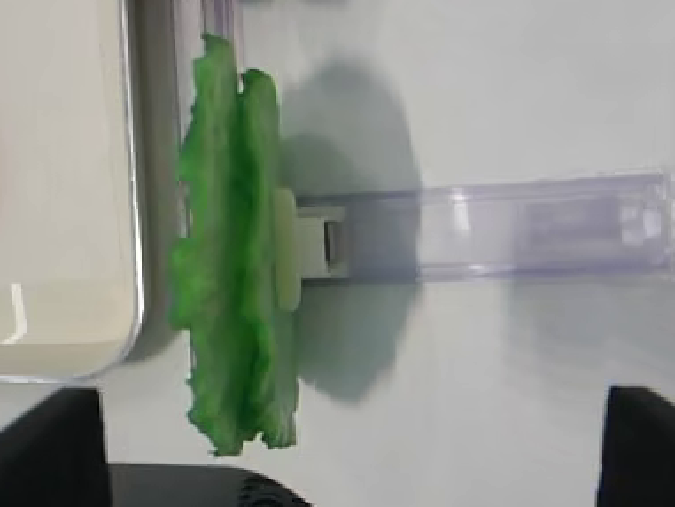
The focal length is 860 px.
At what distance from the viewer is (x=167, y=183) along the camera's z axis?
338 mm

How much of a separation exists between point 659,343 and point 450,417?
78 mm

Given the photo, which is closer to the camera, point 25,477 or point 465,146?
point 25,477

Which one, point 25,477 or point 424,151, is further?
point 424,151

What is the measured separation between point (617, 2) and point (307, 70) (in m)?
0.111

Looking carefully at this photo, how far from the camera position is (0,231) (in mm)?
354

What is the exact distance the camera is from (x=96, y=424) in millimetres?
117

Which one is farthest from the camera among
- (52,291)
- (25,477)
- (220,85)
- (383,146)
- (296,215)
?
(52,291)

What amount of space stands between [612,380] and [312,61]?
0.157 meters

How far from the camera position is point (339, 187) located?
12.62 inches

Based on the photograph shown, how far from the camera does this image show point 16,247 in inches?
13.87

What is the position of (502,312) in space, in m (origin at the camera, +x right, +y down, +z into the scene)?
(0.059, 0.021, 0.308)

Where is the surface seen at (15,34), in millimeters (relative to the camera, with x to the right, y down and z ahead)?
(-128, -87, 350)

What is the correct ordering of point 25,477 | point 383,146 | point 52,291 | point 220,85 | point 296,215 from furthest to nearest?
1. point 52,291
2. point 383,146
3. point 296,215
4. point 220,85
5. point 25,477

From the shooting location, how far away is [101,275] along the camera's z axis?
0.344m

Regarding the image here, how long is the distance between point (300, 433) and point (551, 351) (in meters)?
0.100

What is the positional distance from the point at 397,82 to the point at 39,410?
0.228 metres

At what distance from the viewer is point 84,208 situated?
345 mm

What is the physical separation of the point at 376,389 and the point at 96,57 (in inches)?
6.63

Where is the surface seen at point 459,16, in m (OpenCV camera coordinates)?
(0.043, -0.084, 0.307)

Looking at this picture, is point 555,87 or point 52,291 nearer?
point 555,87

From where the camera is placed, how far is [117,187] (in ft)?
1.119

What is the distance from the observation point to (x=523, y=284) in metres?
0.306
